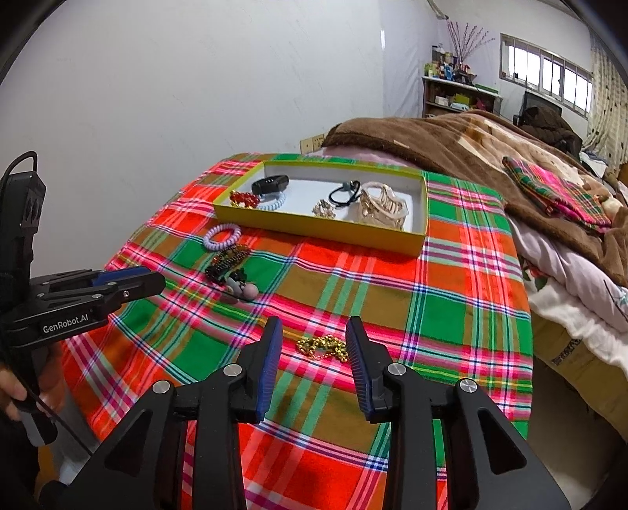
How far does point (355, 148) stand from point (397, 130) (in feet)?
0.406

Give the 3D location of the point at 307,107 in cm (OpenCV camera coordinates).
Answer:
(-2.6, -82.2, 108.5)

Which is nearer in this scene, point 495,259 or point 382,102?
point 495,259

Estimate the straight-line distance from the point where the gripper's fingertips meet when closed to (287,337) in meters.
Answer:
0.079

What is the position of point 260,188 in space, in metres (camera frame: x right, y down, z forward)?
(-0.076, -0.110, 0.340)

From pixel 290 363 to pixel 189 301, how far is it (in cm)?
13.3

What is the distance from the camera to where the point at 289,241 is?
0.287m

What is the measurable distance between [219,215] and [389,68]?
1784 mm

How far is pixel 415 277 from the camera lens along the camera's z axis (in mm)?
229

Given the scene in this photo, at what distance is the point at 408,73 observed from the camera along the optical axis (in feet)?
4.631

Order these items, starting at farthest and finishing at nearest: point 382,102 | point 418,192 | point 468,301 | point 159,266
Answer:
point 382,102, point 418,192, point 159,266, point 468,301

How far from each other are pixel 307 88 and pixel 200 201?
102.7 cm

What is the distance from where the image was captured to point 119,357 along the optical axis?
0.601 feet

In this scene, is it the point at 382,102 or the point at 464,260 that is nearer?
the point at 464,260

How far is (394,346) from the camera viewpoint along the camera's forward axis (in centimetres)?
18.4

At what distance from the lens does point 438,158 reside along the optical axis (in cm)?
46.1

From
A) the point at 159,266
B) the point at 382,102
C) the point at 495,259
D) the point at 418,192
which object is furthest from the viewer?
the point at 382,102

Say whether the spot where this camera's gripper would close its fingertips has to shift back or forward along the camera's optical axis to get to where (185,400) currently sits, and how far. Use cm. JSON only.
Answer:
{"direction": "back", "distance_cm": 6.5}

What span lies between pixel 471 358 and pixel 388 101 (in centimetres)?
187.7

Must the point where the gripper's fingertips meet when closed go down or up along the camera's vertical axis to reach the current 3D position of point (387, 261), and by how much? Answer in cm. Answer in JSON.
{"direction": "up", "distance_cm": 3.8}

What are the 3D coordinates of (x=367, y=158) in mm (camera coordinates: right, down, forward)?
(124, -235, 495)

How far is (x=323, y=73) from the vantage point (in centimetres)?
100.6

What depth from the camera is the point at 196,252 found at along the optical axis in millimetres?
292

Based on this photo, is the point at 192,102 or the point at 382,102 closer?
the point at 192,102

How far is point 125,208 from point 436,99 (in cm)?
248.6

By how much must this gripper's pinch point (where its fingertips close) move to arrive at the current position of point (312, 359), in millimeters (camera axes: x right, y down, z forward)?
(-1, 41, 54)

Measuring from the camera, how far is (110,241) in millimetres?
729
